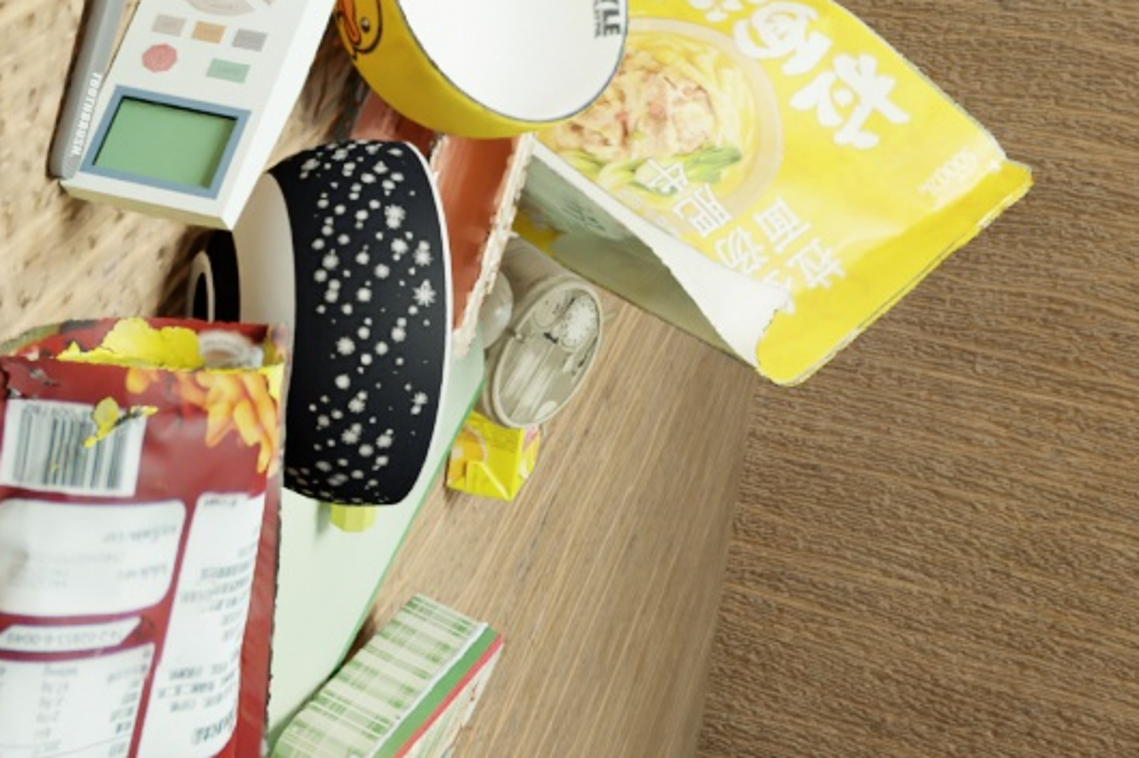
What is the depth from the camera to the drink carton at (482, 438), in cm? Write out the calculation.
Opposite edges: (511, 281), (462, 494)
True span parallel to the image plane ~ 11.9 cm
Span in the image = sqrt((511 - 462)**2 + (494 - 281)**2) = 219 px
Focal length ~ 1970 px
Distance = focal length * true span / span in the image = 1970 * 11.9 / 219 = 107.0 cm
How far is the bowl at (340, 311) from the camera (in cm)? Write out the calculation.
Opposite edges: (324, 143), (324, 503)
True span parallel to the image plane ~ 11.7 cm
Span in the image = 503 - 143 = 360 px
Distance = focal length * true span / span in the image = 1970 * 11.7 / 360 = 64.0 cm
